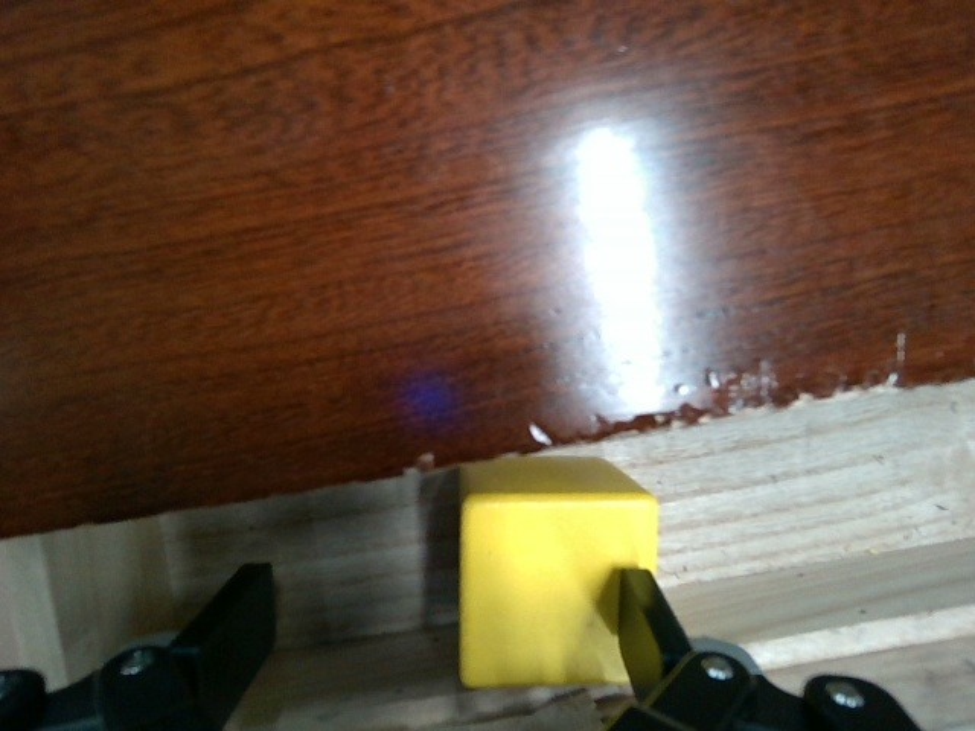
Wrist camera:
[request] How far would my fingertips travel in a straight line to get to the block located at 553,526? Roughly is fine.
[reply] ~4 cm
